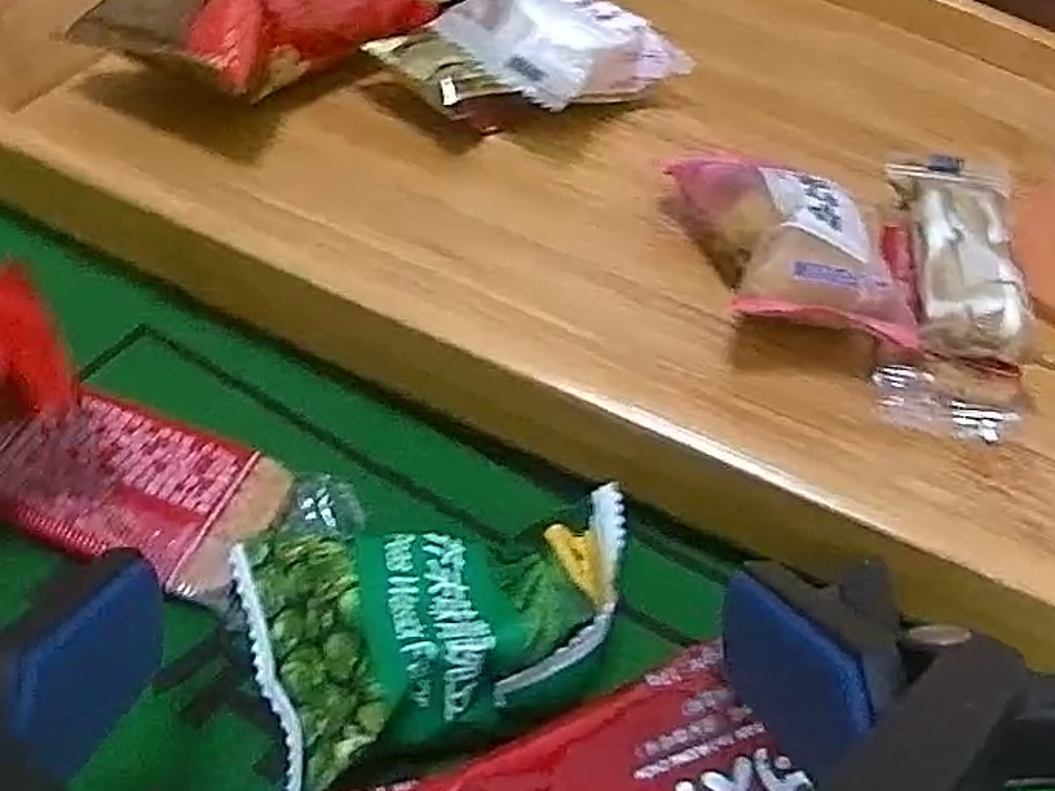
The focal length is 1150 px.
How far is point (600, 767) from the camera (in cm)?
16.5
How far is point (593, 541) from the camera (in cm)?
19.0
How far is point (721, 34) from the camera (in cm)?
36.2
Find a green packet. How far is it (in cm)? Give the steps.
Pixel: (386, 643)
Edges: (254, 674), (617, 602)
Size in pixels = √((617 - 254)² + (674 - 602)²) = 370 px
Actual size ≈ 6.0 cm
Depth = focal length × actual size / size in pixels = 1150 × 6.0 / 370 = 18.6 cm
